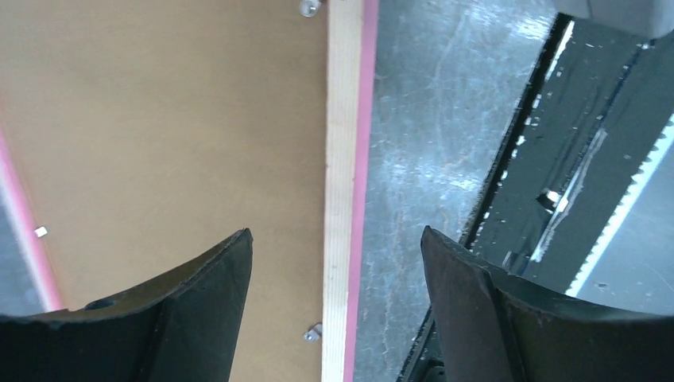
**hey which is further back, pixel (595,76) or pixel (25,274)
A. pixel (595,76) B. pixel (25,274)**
B

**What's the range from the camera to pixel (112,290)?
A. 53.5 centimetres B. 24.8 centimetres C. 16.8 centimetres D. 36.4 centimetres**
D

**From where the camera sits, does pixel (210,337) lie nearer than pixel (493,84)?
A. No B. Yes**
B

